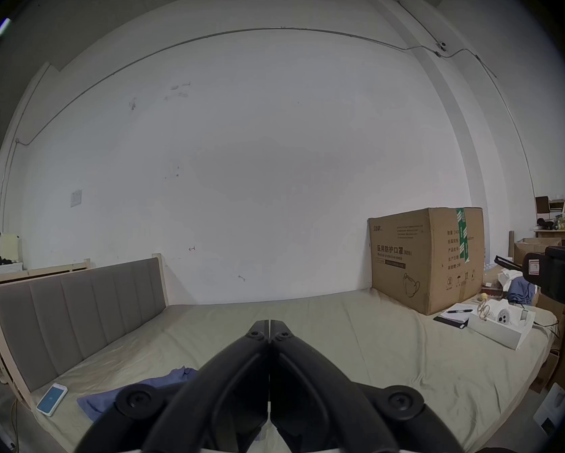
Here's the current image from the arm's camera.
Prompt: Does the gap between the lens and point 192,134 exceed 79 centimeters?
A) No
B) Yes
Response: B) Yes

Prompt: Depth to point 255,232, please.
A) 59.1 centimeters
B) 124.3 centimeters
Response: B) 124.3 centimeters

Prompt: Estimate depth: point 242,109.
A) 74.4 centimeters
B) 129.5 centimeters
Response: B) 129.5 centimeters

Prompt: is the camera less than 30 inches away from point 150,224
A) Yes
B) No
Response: B) No

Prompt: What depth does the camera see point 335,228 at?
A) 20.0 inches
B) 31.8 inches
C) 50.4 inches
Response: C) 50.4 inches

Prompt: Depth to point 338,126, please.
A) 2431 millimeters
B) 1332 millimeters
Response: B) 1332 millimeters

